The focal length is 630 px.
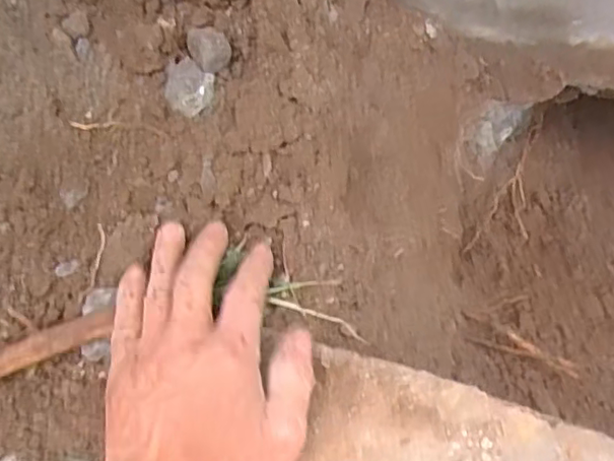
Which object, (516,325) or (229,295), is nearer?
(229,295)

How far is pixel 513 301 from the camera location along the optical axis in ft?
1.928

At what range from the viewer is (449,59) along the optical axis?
0.498 m

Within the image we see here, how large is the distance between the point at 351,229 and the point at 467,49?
0.194 metres

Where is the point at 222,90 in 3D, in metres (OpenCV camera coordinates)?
(-0.057, -0.094, 0.425)

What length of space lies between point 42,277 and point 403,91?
0.290 meters

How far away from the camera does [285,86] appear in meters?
0.418

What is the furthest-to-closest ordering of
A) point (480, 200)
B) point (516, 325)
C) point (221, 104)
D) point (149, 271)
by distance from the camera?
point (480, 200)
point (516, 325)
point (221, 104)
point (149, 271)

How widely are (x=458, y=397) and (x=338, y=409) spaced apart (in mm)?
64

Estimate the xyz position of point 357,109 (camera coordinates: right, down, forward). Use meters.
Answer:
(0.036, -0.087, 0.449)

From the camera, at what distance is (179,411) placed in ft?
0.986

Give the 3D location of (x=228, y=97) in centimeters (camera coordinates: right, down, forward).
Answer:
(-5.3, -8.9, 42.2)

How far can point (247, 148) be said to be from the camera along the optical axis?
0.411 meters

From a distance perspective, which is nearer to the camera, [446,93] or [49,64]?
[49,64]

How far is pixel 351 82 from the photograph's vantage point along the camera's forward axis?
0.446 m

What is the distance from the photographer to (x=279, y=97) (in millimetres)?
414

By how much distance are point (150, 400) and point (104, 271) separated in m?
0.108

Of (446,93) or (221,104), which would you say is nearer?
(221,104)

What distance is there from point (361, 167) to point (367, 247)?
6.6cm

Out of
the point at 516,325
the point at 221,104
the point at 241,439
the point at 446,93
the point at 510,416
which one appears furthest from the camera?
the point at 516,325

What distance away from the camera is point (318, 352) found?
0.349m

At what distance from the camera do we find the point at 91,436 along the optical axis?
1.177 ft

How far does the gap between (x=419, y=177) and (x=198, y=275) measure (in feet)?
0.740
